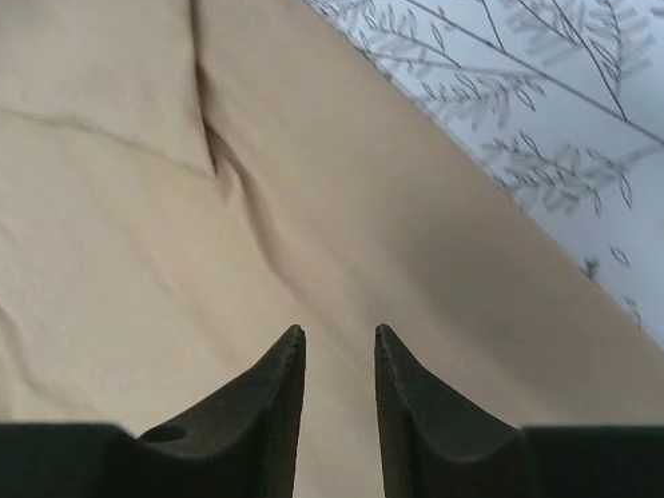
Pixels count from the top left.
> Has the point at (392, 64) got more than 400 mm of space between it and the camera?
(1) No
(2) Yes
(1)
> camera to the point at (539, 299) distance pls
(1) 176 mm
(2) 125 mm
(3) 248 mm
(1)
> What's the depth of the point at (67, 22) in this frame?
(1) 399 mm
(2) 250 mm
(2)
